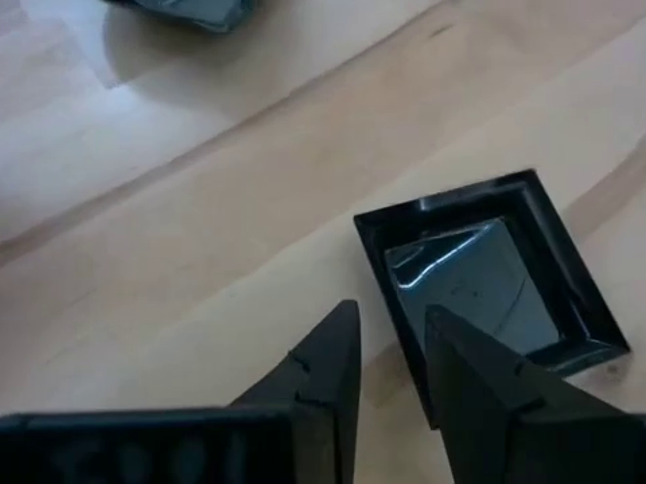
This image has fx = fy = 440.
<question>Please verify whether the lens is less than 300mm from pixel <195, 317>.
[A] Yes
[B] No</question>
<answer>A</answer>
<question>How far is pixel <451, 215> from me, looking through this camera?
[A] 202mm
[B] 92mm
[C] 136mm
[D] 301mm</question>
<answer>C</answer>
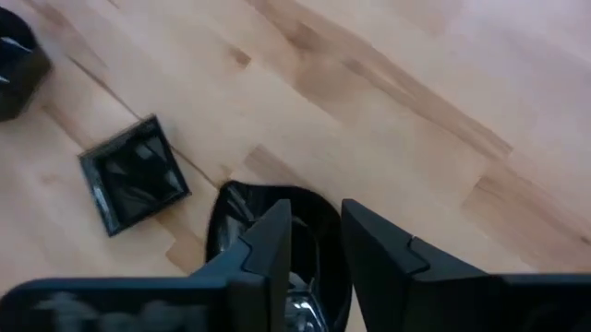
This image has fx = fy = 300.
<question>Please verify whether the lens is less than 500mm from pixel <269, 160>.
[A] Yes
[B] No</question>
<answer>A</answer>
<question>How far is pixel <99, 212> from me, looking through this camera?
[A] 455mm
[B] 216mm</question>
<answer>B</answer>
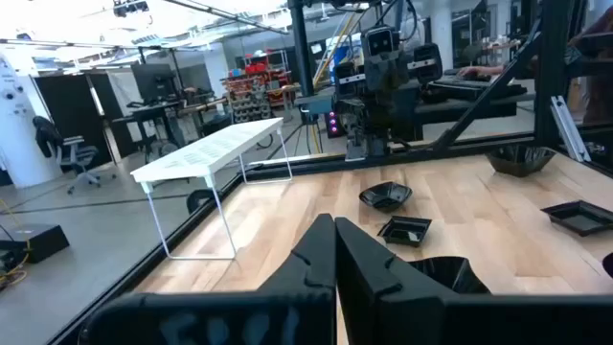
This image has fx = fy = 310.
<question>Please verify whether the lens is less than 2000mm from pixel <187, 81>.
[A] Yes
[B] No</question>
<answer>B</answer>
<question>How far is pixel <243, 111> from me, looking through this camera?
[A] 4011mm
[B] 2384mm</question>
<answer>A</answer>
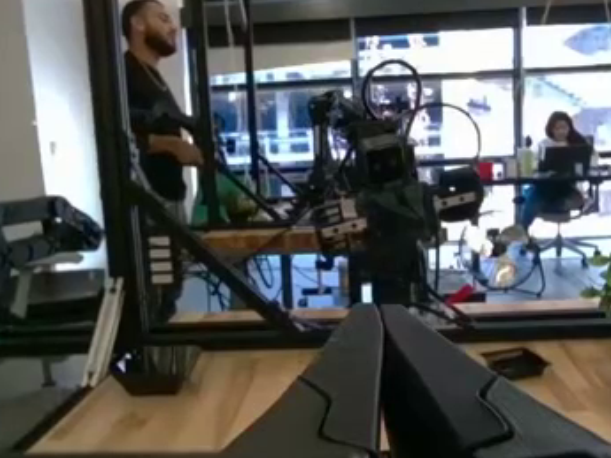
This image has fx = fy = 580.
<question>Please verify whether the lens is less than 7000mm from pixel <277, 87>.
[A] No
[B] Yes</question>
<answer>B</answer>
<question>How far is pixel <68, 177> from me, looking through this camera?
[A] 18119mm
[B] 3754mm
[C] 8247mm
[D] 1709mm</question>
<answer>B</answer>
